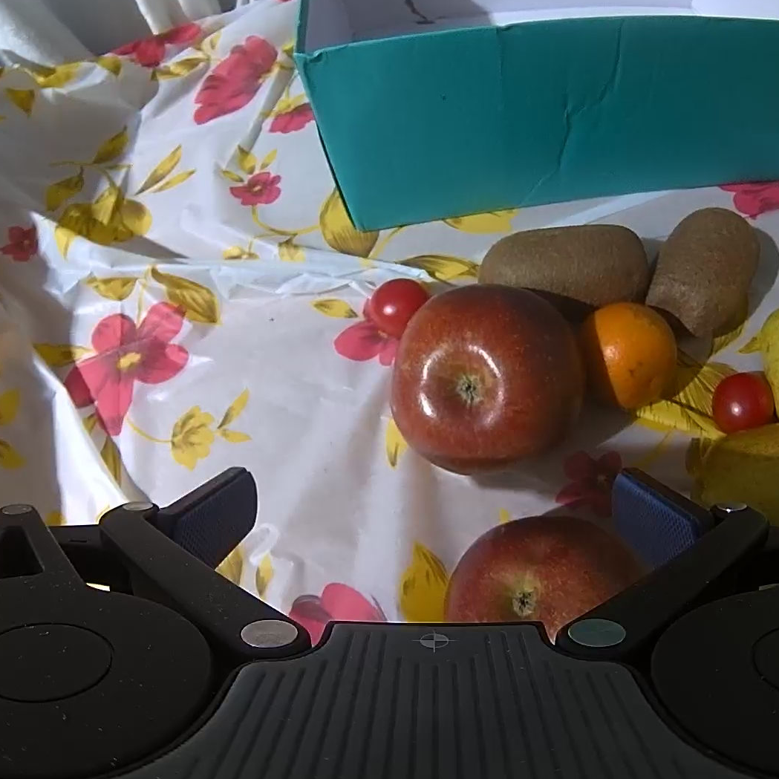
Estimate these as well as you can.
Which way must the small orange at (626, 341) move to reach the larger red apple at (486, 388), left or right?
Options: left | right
left
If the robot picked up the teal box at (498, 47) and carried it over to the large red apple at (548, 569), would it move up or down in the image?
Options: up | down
down
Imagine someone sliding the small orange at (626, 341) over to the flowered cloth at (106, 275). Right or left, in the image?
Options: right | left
left
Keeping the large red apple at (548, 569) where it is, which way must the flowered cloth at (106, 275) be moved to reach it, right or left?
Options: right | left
right
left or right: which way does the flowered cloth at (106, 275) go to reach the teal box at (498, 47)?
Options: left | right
right
